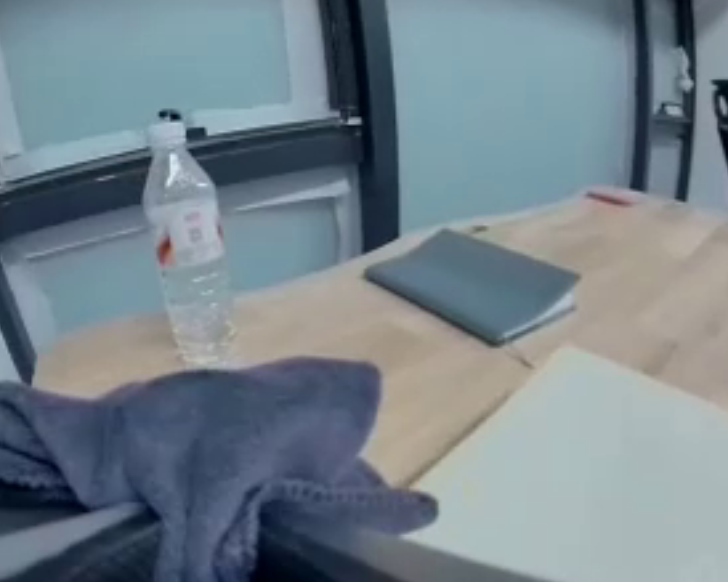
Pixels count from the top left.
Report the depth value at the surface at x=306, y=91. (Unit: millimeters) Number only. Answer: 930
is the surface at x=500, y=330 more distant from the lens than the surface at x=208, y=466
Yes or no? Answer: Yes
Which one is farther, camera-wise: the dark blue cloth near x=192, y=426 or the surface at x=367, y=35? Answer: surface at x=367, y=35
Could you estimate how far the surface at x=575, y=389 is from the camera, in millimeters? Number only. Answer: 265
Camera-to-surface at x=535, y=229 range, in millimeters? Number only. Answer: 770
